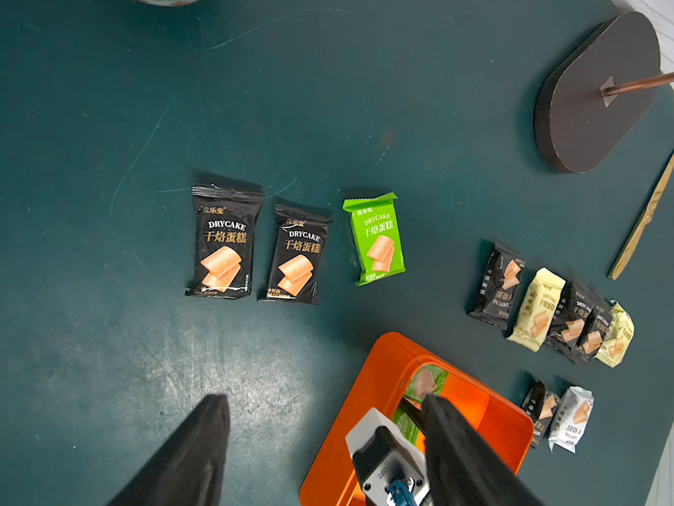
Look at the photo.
Question: How far must I push the gripper forward so the fingertips line up with the green packet at (374, 224)? Give it in m. Return JSON.
Answer: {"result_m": 0.198}

Question: Exercise: find the lateral displacement from the fingertips to the green packet at (374, 224). Give it in m. Return JSON. Use signs: + is right.
Answer: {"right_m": 0.043}

